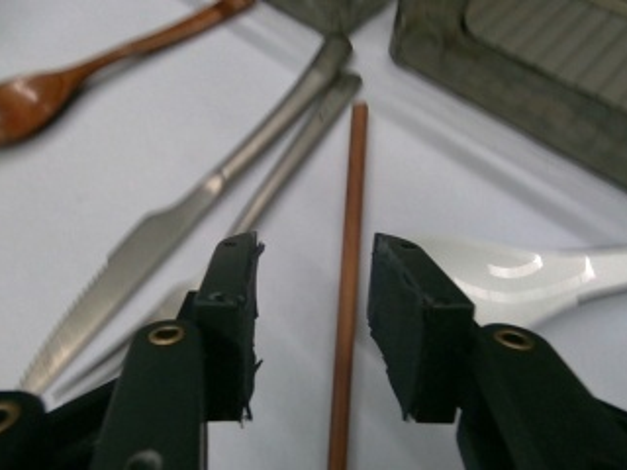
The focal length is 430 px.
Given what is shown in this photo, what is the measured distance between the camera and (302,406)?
14.4 cm

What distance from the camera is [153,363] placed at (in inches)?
2.33

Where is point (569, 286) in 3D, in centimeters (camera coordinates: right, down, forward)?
(8.8, 1.8, 15.6)

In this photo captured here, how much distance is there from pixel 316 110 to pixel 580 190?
0.118 m

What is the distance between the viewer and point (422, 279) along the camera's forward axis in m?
0.080

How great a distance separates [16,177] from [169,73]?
95 mm

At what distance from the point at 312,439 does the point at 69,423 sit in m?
0.097

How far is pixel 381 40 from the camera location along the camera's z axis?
23.3cm

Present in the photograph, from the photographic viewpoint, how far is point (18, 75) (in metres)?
0.229

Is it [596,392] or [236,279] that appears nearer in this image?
[236,279]

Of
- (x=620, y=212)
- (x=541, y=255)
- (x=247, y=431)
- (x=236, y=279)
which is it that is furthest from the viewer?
(x=620, y=212)

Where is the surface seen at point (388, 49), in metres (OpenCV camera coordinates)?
(0.039, -0.098, 0.229)

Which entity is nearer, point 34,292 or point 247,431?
point 247,431

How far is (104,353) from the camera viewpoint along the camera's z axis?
6.00 inches

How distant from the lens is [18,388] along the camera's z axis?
14.6 cm

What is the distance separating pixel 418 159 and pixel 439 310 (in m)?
0.136

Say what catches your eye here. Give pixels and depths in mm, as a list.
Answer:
- knife (181, 235): 175 mm
- brown chopstick (347, 294): 162 mm
- fork (289, 163): 190 mm
- wooden spoon (12, 104): 203 mm
- white ceramic spoon (543, 269): 159 mm

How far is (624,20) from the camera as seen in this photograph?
0.234 metres
